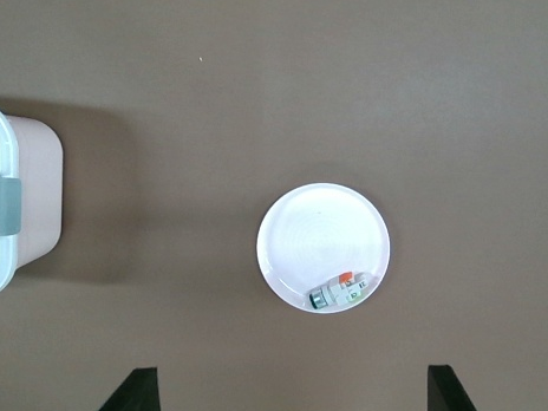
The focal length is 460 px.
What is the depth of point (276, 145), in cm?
63.6
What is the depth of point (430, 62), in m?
0.61
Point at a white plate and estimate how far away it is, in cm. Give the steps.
Location: (323, 230)
Edge pixels: (256, 248), (389, 248)
Size in pixels = 389 − 256 = 133 px
Real size ≈ 18.4 cm
Depth = focal length × real size / size in pixels = 460 × 18.4 / 133 = 63.6 cm
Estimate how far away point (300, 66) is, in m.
0.62
